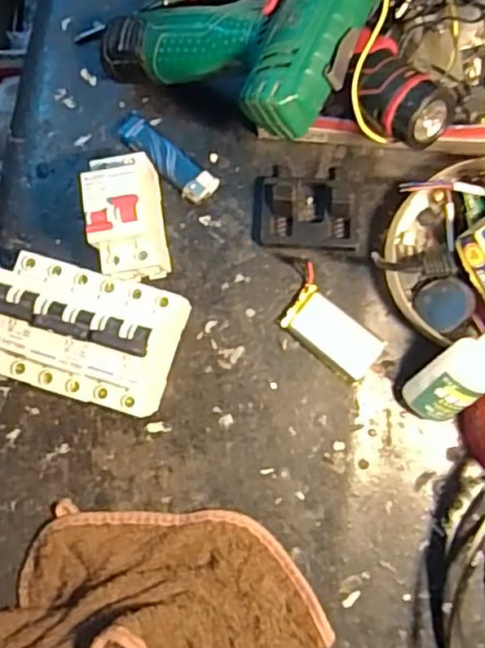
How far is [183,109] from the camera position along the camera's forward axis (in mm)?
474

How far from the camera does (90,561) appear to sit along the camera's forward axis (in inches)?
17.23

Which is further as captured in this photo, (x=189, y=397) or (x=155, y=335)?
(x=189, y=397)

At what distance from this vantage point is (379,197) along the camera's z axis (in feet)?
1.493

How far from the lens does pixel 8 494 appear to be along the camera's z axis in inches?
18.08

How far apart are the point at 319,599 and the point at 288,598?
21 millimetres

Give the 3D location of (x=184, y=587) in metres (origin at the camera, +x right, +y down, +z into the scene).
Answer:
(-0.034, 0.156, 0.418)

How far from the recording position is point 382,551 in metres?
0.440

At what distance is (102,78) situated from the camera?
483mm

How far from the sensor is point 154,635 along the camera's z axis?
0.391m

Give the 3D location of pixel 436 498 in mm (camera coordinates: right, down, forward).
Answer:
(129, 114, 440)

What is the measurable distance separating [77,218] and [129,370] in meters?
0.142

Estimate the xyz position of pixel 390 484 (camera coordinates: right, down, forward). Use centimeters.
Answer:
(9.8, 10.5, 44.2)

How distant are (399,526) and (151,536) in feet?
0.527

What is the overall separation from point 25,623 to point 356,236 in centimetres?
32.1

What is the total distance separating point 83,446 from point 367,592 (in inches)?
8.16

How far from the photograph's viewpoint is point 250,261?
0.459 meters

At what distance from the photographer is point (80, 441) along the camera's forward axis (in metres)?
0.457

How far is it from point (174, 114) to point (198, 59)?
70 mm

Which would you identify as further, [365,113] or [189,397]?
[189,397]
